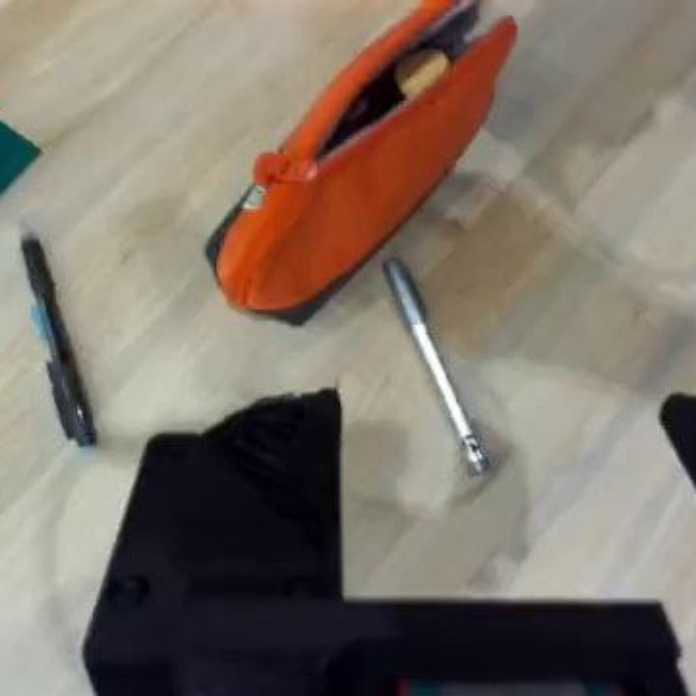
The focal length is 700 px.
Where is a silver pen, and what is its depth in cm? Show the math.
Pixel: (435, 368)
Edges: (391, 260), (480, 472)
Apparent span = sqrt((480 - 391)^2 + (472 - 260)^2) = 230 px
True span: about 14.0 cm
Distance from the camera = focal length * true span / apparent span = 700 * 14.0 / 230 = 42.6 cm
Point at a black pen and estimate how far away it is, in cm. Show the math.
Pixel: (60, 339)
Edges: (22, 235), (84, 446)
Apparent span = sqrt((84 - 22)^2 + (446 - 235)^2) = 220 px
True span: about 13.1 cm
Distance from the camera = focal length * true span / apparent span = 700 * 13.1 / 220 = 41.7 cm
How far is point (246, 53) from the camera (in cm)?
46.2
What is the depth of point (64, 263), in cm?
42.2
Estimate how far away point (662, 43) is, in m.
0.498
